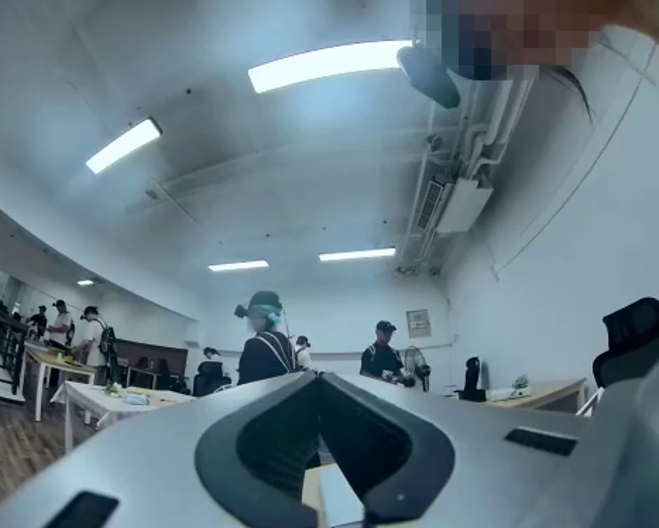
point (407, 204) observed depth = 3.31 m
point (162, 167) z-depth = 2.52 m
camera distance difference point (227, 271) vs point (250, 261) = 1.51 m
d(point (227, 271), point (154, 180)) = 3.38 m
